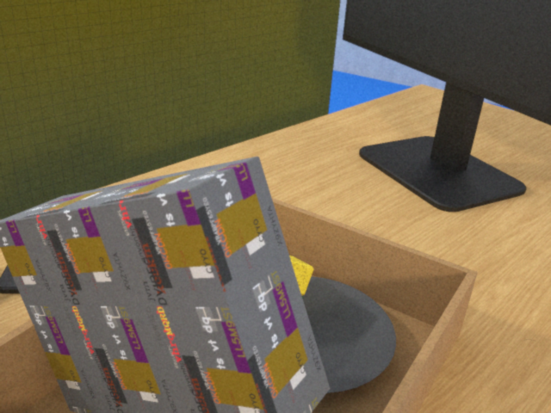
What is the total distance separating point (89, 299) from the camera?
358 millimetres

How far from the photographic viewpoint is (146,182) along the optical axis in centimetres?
35.6

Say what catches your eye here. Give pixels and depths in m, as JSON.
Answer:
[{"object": "monitor", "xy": [472, 69], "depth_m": 0.760}]

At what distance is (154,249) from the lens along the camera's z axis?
30.4 centimetres

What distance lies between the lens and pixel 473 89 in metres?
0.766

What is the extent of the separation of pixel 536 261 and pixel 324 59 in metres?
0.903

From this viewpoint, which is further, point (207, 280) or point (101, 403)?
point (101, 403)

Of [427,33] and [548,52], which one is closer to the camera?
[548,52]

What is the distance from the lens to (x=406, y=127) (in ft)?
3.369

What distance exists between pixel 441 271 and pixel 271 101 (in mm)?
900

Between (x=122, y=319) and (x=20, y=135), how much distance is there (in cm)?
70.0

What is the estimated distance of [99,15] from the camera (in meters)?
0.949

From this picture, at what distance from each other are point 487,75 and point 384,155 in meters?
0.205

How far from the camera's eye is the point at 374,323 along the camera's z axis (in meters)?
0.520

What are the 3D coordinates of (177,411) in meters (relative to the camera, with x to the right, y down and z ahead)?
(-0.061, 0.129, 0.347)

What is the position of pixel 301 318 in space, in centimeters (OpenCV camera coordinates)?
(1.6, 6.8, 33.8)

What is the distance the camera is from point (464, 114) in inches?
31.52

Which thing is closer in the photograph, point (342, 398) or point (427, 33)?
point (342, 398)
